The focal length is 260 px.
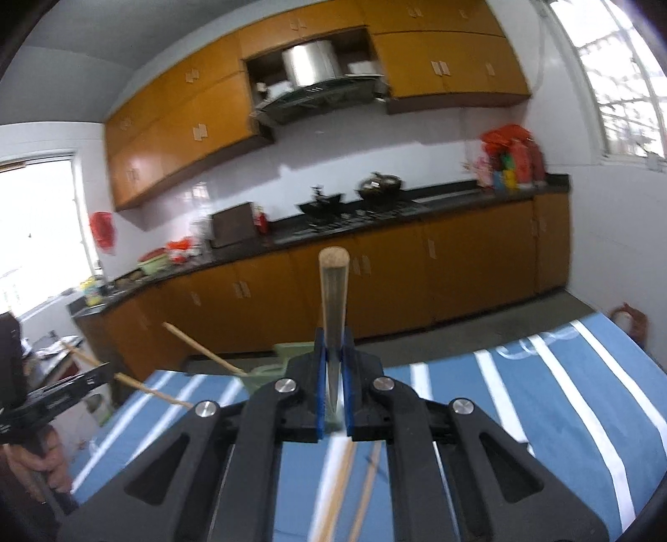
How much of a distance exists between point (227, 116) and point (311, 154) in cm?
70.2

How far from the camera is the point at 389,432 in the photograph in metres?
0.063

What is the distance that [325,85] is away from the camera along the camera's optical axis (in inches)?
49.27

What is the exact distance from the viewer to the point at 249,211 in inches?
77.09

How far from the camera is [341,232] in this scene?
1.402m

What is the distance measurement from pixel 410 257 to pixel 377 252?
0.188 metres

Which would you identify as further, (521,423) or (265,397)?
(521,423)

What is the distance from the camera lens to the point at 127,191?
1655mm

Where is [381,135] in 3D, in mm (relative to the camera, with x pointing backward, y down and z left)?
(-1721, -1017, -356)

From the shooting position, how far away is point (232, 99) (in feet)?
4.515

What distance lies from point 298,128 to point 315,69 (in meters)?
0.521

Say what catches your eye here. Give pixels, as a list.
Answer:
- holder (284, 363)

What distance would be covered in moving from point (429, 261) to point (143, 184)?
7.368 feet

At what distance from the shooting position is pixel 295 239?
1460 mm

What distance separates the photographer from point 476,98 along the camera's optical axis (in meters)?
1.338

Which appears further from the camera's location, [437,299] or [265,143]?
[265,143]

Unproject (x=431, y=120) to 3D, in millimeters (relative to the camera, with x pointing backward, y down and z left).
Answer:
(-1632, -1159, -755)

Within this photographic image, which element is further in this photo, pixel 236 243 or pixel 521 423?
pixel 236 243
